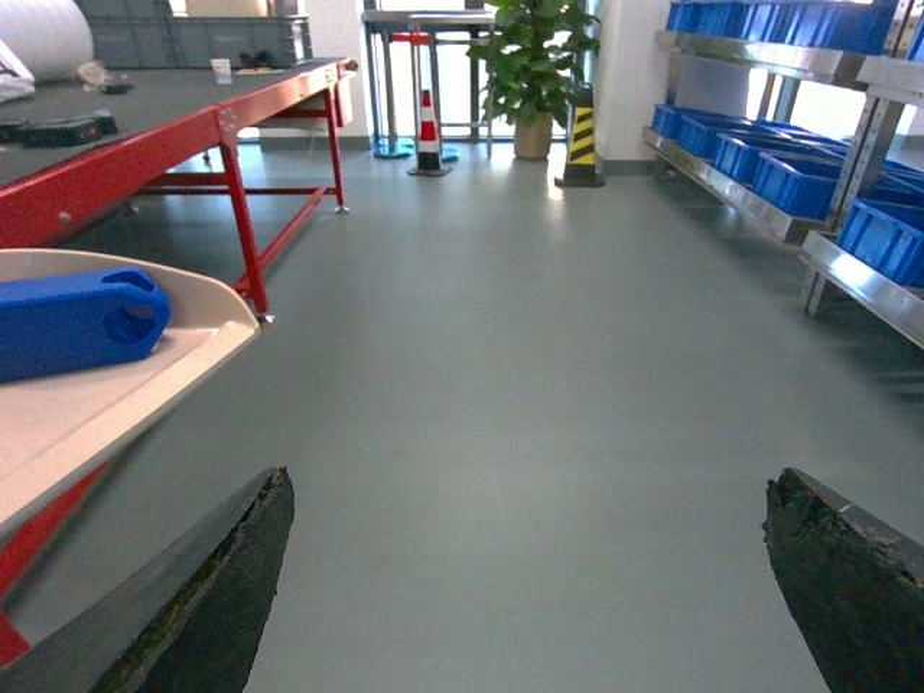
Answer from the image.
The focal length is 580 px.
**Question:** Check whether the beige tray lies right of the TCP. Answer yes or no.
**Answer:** No

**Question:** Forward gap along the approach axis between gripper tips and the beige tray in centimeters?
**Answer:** 14.3

